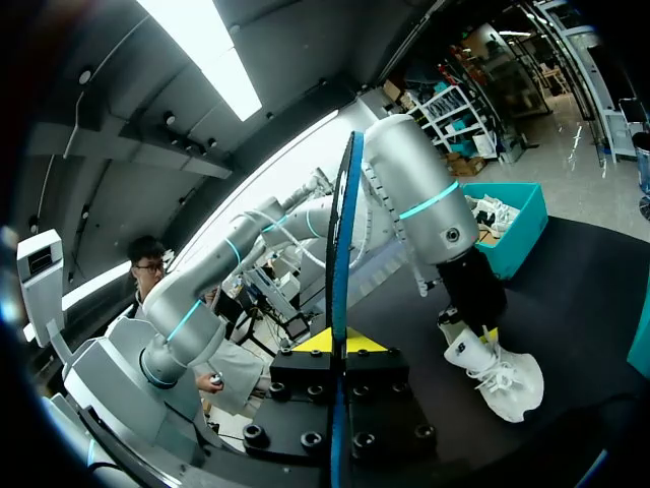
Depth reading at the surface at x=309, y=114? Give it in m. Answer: 4.10 meters.
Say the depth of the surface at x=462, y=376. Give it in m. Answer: 0.35 meters.
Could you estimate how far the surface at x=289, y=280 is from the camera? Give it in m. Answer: 2.76 meters.
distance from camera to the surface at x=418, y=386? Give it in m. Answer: 0.41 meters.
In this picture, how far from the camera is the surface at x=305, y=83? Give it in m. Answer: 3.48 meters.
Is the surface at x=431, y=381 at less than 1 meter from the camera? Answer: Yes.
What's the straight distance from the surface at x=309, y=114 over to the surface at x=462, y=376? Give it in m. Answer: 5.13 meters.
